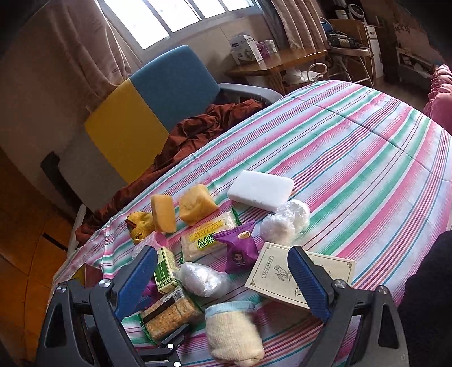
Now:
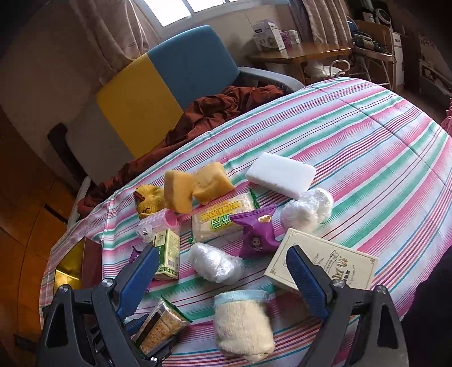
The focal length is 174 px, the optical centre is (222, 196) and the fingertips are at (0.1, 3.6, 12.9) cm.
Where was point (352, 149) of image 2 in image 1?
[329, 155]
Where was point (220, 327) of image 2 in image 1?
[211, 337]
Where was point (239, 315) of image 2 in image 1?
[226, 325]
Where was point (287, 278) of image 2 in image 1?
[267, 288]
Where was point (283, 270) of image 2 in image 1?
[262, 282]
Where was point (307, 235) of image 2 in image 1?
[283, 247]
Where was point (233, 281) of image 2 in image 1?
[221, 294]
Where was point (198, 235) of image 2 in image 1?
[187, 255]
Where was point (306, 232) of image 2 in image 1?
[283, 244]
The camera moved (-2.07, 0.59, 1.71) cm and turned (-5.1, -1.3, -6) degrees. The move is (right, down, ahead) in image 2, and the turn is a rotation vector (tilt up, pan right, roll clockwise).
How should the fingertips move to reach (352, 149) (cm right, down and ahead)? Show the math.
In image 1: (329, 155)
Lens distortion: too large to triangulate
Depth by eye ≈ 22.7 cm
Right of the camera ≈ 22.2 cm
Down from the camera ≈ -8.1 cm
Offset = (right, down, depth) − fingertips = (22.2, -8.1, 22.7) − (0.1, 3.6, 12.9) = (22.1, -11.7, 9.8) cm
Is that point where the fingertips would close? no
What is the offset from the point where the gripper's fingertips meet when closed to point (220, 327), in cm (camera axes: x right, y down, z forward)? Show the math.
In image 1: (211, 337)
Lens distortion: too large to triangulate
Depth by eye ≈ 13.1 cm
Right of the camera ≈ -0.1 cm
Down from the camera ≈ 12.5 cm
Offset = (right, down, depth) − fingertips = (-0.1, 12.5, 13.1) − (0.1, 3.6, 12.9) = (-0.2, 8.9, 0.2) cm
Is that point where the fingertips would close? no
